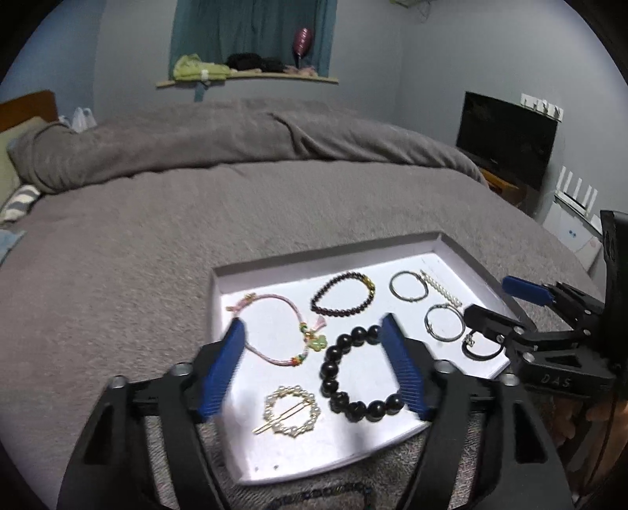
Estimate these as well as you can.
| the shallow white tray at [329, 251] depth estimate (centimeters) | 25.5 |
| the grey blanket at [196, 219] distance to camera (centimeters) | 34.8 |
